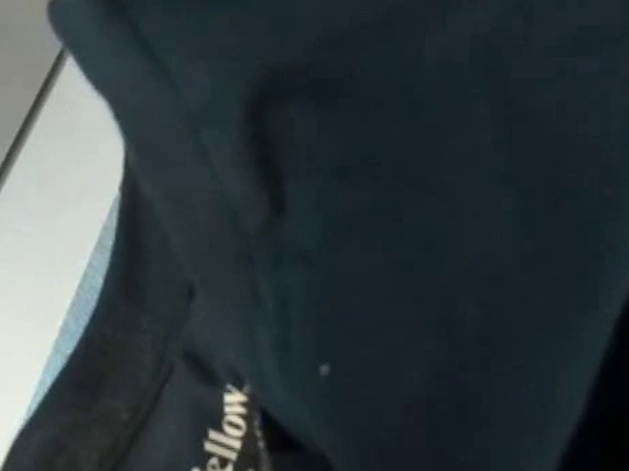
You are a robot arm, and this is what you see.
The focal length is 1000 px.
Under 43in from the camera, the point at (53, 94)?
Yep
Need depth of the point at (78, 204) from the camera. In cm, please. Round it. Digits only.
77
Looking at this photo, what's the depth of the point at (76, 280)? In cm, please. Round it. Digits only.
75
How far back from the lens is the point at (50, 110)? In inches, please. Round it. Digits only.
30
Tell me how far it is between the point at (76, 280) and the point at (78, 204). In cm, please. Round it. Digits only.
6
